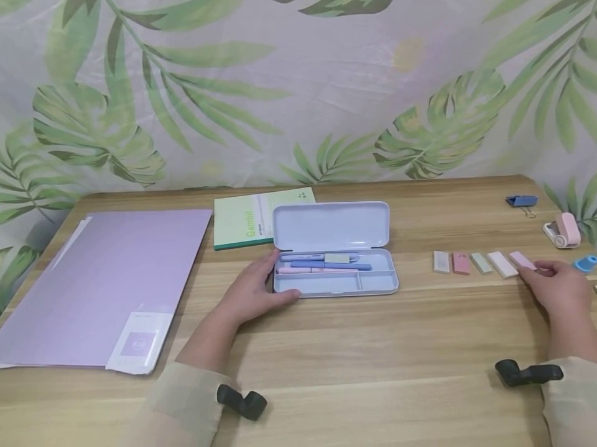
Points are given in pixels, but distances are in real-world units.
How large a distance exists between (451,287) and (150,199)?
61.8cm

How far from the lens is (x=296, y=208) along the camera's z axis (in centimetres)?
52.8

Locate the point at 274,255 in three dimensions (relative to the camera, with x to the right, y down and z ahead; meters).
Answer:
(-0.040, 0.060, 0.509)

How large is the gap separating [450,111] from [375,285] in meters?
0.368

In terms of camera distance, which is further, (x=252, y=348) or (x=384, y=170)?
(x=384, y=170)

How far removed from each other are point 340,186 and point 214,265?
332mm

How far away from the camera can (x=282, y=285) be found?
1.606 feet

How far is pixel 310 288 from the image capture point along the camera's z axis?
48.2cm

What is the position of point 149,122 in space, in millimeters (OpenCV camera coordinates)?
(-241, -183, 499)

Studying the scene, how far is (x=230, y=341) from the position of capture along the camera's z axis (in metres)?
0.409

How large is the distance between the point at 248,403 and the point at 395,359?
207 millimetres

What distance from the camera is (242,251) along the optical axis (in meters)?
0.553

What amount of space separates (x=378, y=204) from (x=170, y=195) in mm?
441

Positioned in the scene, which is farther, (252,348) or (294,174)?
(294,174)

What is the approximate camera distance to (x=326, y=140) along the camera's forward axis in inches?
22.28

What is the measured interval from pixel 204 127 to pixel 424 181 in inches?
19.16

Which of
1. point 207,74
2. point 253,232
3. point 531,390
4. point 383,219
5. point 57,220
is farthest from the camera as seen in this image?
point 57,220

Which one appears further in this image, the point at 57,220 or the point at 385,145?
the point at 57,220

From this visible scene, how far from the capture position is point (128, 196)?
2.199 feet

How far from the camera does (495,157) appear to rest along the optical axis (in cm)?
63.4

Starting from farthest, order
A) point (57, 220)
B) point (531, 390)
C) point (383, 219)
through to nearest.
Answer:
1. point (57, 220)
2. point (383, 219)
3. point (531, 390)

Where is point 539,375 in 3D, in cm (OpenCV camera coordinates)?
(28.4, 20.0, 34.6)

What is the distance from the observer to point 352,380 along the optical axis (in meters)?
0.401
